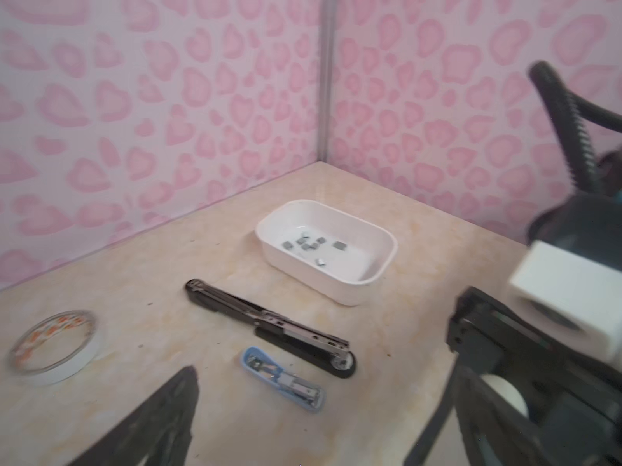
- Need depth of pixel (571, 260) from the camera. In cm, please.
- 8.2 centimeters.
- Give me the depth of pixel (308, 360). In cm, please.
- 36.0 centimeters.
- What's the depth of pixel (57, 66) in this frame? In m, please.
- 0.425 meters.
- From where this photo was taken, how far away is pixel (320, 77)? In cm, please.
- 81.4 centimeters.
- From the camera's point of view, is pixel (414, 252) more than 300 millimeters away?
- Yes.
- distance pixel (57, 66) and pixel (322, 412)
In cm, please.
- 61.4 centimeters.
